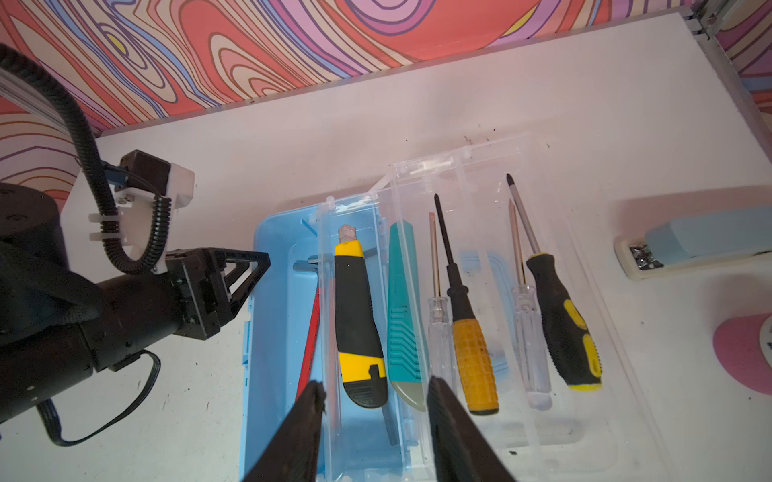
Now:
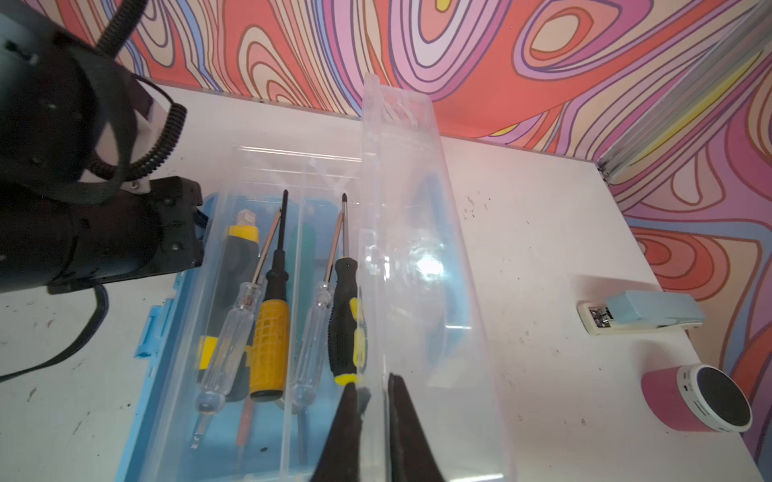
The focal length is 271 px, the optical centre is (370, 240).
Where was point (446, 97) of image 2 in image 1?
[424, 18]
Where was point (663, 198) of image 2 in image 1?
out of view
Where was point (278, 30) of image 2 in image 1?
[233, 28]
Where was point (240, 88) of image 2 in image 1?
[232, 96]
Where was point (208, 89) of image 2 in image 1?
[210, 109]
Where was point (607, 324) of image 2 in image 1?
[657, 264]
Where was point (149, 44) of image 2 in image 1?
[154, 89]
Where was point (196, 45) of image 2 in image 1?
[183, 74]
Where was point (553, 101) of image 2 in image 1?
out of view
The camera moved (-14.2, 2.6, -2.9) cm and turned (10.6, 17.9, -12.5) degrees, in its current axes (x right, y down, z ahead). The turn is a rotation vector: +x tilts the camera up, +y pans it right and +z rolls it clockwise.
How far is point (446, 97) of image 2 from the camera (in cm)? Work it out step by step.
In image 1: (424, 18)
Lens distortion: small, but non-square pixels can throw off triangulation
Depth ≈ 53.0 cm
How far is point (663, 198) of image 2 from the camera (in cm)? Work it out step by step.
In image 1: out of view, so can't triangulate
Depth ≈ 50.4 cm
